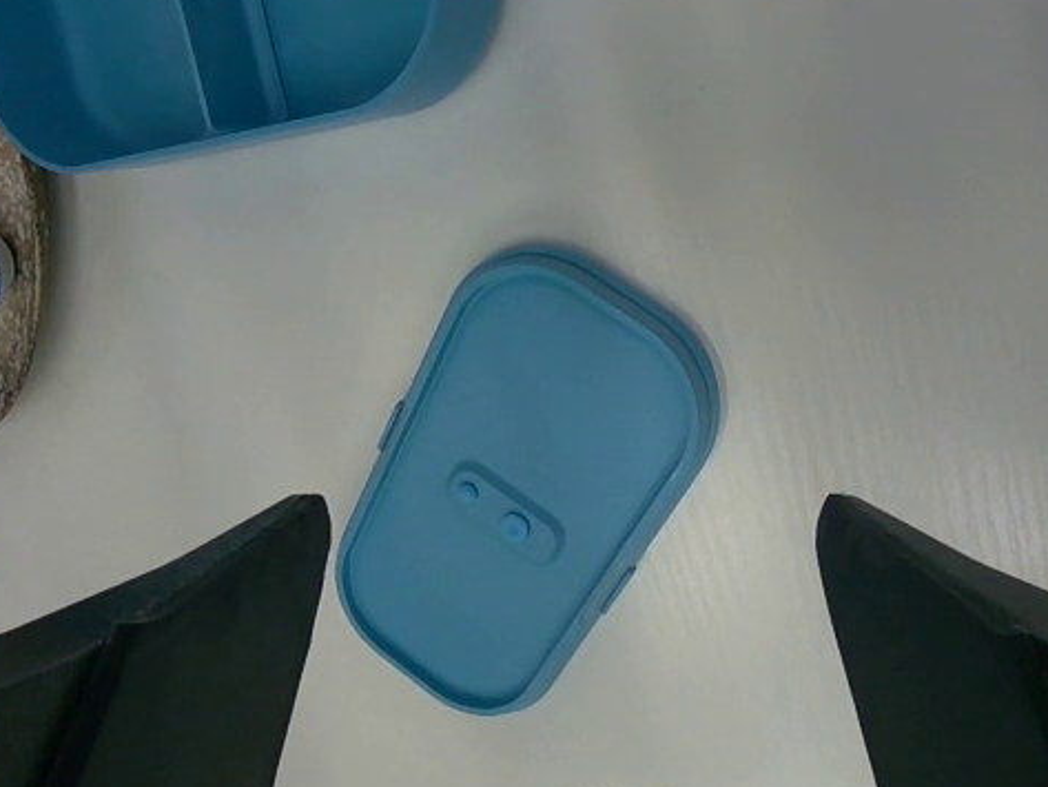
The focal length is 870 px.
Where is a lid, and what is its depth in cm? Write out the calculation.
Location: (550, 435)
Opposite edges: (401, 404), (637, 558)
Apparent span = √((637 - 401)² + (558 - 404)²) = 282 px
Actual span ≈ 9.9 cm
Depth = focal length · actual span / apparent span = 870 · 9.9 / 282 = 30.5 cm
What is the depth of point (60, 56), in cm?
31.9
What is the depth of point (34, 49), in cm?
31.1
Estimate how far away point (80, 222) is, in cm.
35.8
